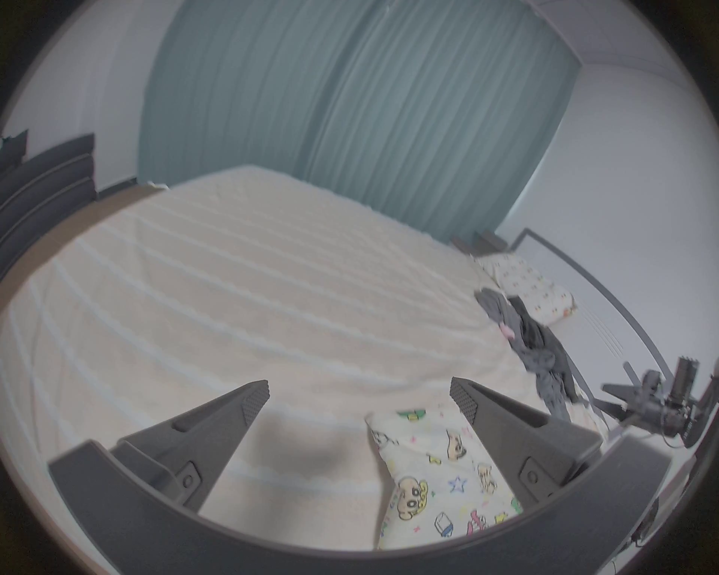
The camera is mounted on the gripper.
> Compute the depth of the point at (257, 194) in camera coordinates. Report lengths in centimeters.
63.9 centimetres
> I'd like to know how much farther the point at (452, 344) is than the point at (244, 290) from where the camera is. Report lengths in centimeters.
11.8 centimetres
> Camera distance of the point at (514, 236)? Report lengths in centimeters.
138.1 centimetres
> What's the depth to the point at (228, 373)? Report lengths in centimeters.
19.8 centimetres
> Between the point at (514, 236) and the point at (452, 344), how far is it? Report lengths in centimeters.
159.4 centimetres
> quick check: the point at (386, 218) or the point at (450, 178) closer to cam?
the point at (386, 218)
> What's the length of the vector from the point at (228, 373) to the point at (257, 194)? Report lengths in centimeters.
67.1 centimetres
